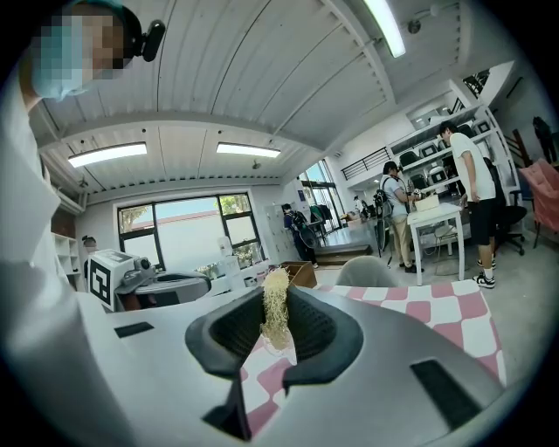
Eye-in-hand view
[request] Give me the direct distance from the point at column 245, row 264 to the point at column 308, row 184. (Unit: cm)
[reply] 390.6
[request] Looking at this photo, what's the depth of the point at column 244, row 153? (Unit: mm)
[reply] 2084
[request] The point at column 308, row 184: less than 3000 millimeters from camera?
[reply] No.
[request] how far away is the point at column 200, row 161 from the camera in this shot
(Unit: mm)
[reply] 2382
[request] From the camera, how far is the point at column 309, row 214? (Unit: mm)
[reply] 4849
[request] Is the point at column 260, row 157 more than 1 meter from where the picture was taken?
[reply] Yes.
